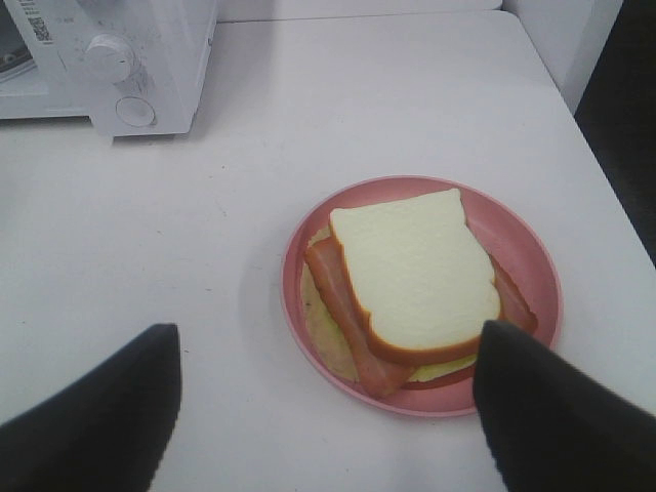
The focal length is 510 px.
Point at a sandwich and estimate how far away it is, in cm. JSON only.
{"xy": [402, 287], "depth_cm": 35.5}
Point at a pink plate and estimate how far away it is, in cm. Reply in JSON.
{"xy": [504, 235], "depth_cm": 42.3}
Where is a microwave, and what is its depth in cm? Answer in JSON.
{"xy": [121, 64], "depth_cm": 44.0}
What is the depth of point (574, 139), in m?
0.526
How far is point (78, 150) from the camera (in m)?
0.536
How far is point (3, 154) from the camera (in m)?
0.535
